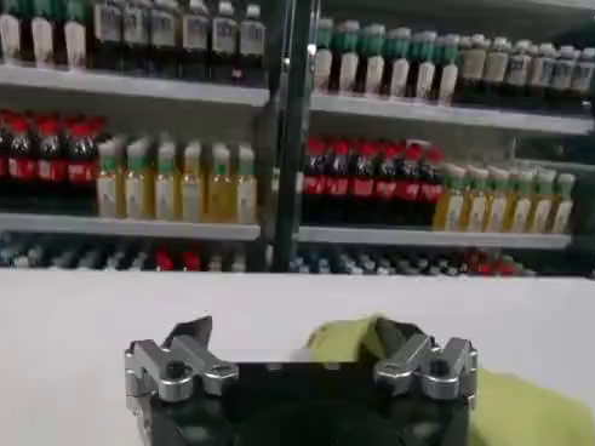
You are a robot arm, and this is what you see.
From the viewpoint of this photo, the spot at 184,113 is 128.4 centimeters away.
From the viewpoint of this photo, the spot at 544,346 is 48.6 centimeters away.
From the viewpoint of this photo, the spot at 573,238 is 130.0 centimeters away.
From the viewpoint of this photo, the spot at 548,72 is 120.7 centimeters away.
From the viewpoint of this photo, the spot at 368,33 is 109.8 centimeters away.
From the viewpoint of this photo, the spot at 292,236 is 102.6 centimeters away.
